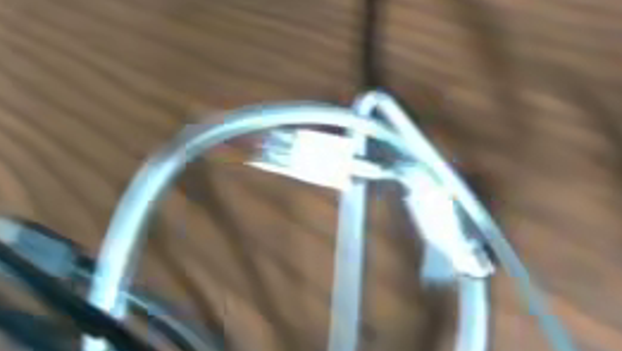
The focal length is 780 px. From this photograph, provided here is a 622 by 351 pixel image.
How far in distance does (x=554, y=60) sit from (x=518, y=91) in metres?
0.01

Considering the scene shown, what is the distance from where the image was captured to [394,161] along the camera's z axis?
0.682 ft

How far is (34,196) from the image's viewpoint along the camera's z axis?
0.31m

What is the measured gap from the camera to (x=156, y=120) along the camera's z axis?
0.28m

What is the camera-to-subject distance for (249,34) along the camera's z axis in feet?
0.86

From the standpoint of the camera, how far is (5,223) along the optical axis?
316 millimetres

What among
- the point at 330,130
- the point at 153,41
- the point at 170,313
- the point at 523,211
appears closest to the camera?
the point at 523,211

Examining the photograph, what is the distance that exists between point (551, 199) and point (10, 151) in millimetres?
235

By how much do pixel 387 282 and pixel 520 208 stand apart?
4.0 centimetres

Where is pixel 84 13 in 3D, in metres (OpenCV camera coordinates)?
(-0.095, -0.067, 0.323)

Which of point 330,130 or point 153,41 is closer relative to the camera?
point 330,130

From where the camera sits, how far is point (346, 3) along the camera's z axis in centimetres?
24.1

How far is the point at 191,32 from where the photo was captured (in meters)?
0.28

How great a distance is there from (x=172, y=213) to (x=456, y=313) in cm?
11.0

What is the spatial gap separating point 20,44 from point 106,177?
0.330ft

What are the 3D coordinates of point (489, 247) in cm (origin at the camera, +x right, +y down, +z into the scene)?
(4.4, 1.8, 19.2)

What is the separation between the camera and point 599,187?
0.18 m

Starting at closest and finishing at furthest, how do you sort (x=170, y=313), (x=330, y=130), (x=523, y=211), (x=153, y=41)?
(x=523, y=211) < (x=330, y=130) < (x=170, y=313) < (x=153, y=41)

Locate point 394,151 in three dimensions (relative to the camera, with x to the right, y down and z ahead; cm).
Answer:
(2.2, -0.6, 20.9)

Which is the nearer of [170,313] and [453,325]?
[453,325]

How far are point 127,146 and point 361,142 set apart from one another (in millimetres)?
107

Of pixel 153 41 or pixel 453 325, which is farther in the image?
pixel 153 41

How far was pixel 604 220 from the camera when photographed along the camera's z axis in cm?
17.8
